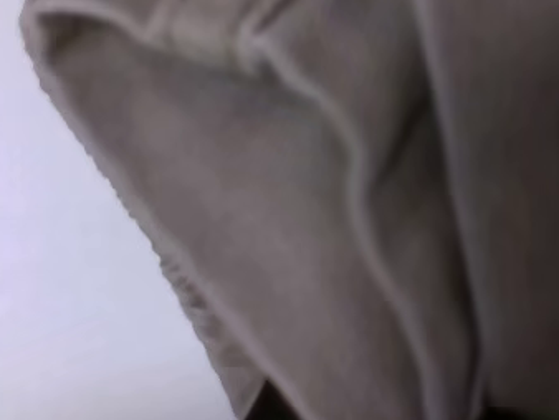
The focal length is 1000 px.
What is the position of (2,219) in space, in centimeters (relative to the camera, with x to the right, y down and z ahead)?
(-4.8, 0.1, 17.6)

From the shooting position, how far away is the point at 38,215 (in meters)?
0.177

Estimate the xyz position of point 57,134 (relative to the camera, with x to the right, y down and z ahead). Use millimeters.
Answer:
(-39, -13, 176)

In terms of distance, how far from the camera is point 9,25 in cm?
17.5

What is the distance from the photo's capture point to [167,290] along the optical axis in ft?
0.588

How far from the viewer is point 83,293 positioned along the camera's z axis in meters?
0.178

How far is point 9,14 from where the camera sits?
175 millimetres

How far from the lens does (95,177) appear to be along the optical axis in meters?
0.177

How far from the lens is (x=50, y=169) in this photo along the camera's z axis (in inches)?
6.95

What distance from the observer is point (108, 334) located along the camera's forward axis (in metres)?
0.179

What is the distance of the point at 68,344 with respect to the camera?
0.584 feet

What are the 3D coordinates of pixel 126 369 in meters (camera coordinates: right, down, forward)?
(-0.027, 0.028, 0.179)
